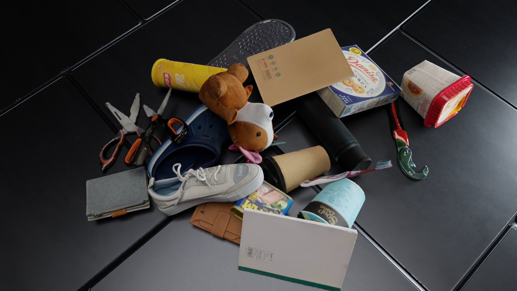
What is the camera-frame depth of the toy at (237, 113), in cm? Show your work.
Edges: (211, 75), (261, 161)
Actual size across the view ~ 20.6 cm
Apparent size = sqrt((261 - 211)**2 + (161 - 75)**2) = 99 px
Focal length ~ 370 px
Depth = focal length * actual size / apparent size = 370 * 20.6 / 99 = 77.0 cm
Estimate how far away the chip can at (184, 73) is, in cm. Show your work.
Edges: (156, 60), (225, 71)
Actual size across the view ~ 16.7 cm
Apparent size = sqrt((225 - 156)**2 + (71 - 60)**2) = 70 px
Depth = focal length * actual size / apparent size = 370 * 16.7 / 70 = 88.3 cm
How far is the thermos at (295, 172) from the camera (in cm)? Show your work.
Edges: (264, 178), (330, 162)
Actual size across the view ~ 14.7 cm
Apparent size = sqrt((330 - 264)**2 + (178 - 162)**2) = 68 px
Depth = focal length * actual size / apparent size = 370 * 14.7 / 68 = 80.0 cm
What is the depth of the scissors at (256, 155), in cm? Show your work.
Edges: (229, 146), (285, 143)
Actual size across the view ~ 12.6 cm
Apparent size = sqrt((285 - 229)**2 + (146 - 143)**2) = 56 px
Depth = focal length * actual size / apparent size = 370 * 12.6 / 56 = 83.2 cm
